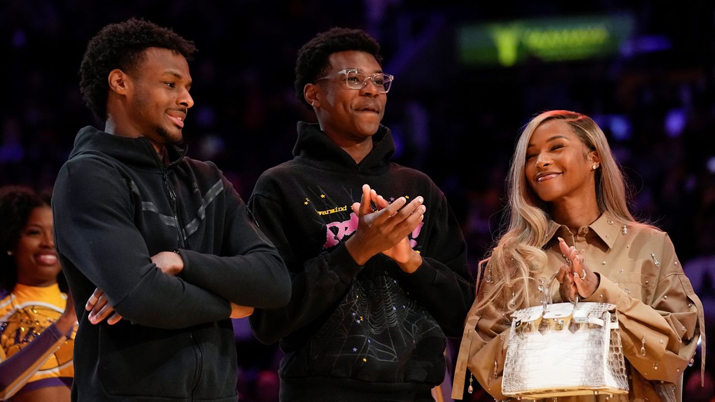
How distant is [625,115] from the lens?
2217 centimetres

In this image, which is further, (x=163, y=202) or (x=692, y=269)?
(x=692, y=269)

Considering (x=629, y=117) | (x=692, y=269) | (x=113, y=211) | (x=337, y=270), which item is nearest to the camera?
(x=113, y=211)

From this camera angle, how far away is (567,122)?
823 cm

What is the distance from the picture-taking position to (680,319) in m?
7.17

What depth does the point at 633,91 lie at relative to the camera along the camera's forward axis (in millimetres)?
23375

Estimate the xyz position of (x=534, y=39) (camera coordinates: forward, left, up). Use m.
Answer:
(26.42, -2.54, 2.31)

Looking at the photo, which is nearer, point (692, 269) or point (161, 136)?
point (161, 136)

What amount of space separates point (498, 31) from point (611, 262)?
764 inches

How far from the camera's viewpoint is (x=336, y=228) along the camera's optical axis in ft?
25.1

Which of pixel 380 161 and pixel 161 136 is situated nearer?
pixel 161 136

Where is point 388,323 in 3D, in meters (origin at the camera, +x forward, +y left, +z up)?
(7.44, -0.13, -0.49)

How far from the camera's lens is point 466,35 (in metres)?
27.0

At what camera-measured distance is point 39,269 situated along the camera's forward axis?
8969mm

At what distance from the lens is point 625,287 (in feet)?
24.3

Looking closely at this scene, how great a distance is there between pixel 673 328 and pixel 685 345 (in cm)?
14

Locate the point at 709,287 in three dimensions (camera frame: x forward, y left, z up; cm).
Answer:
(1493, -285, -70)

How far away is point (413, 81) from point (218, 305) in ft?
67.9

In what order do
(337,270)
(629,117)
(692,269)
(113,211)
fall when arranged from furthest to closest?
(629,117) → (692,269) → (337,270) → (113,211)

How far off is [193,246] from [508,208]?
257 centimetres

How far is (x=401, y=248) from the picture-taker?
725cm

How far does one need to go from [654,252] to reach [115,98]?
233 centimetres

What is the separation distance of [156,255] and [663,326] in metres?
2.10
